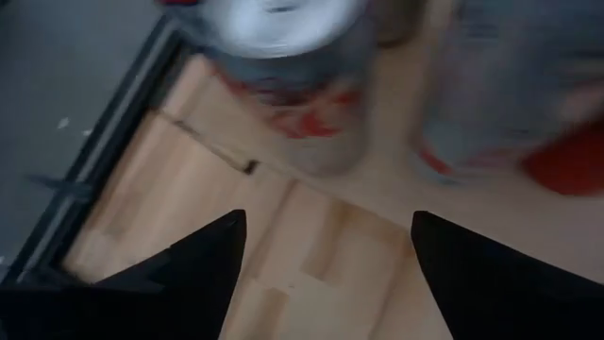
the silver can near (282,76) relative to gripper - 1.8cm to the left; 5.0cm up; 1.6cm forward
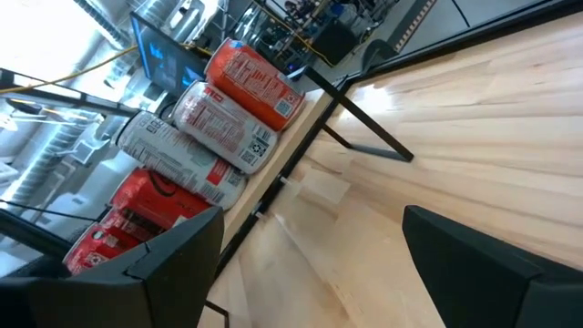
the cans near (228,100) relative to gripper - 8.3cm to the left; 0.5cm up; 26.1cm forward
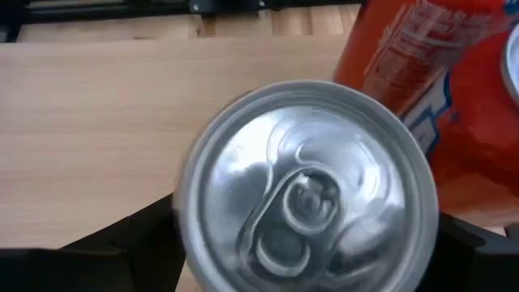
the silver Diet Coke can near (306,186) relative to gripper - 0.2cm to the right; 2.4cm up; 3.9cm back
